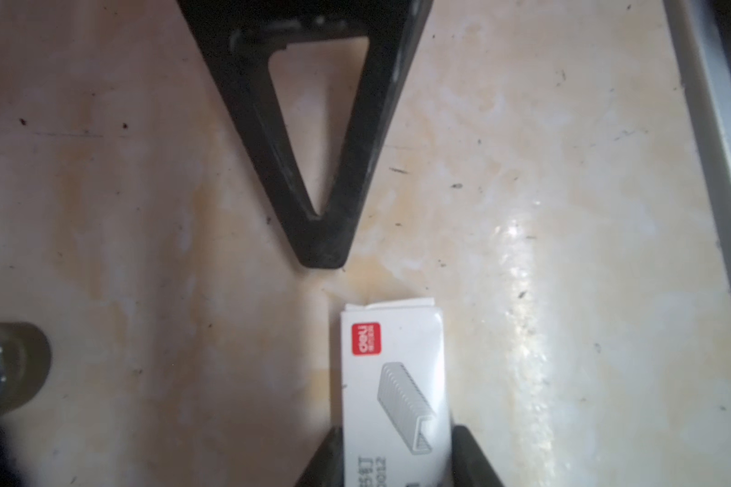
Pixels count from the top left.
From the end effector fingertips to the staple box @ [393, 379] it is 2.4 centimetres.
